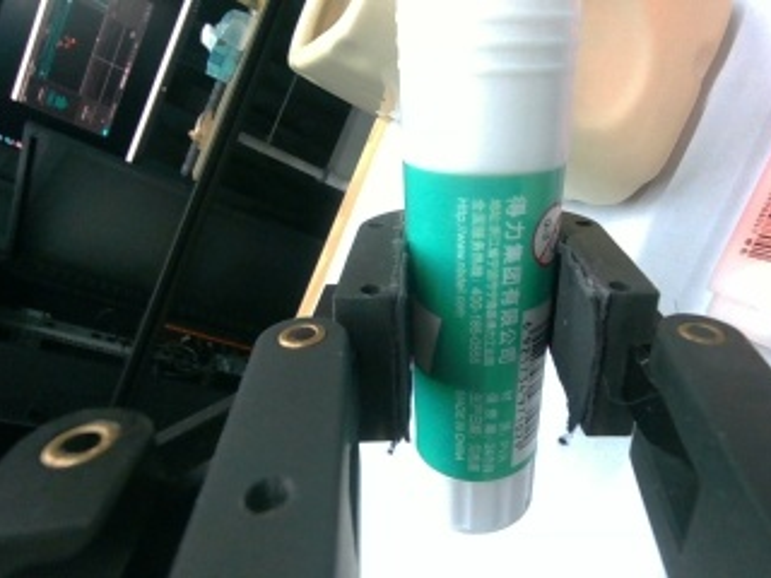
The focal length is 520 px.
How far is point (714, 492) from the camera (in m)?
0.055
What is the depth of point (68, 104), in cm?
141.0
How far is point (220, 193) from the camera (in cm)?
149.1
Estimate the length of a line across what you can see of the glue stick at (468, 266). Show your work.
Actual span ≈ 2.3 cm
Endpoints: (410, 266), (552, 266)
Span in pixels = 552 - 410 = 142 px
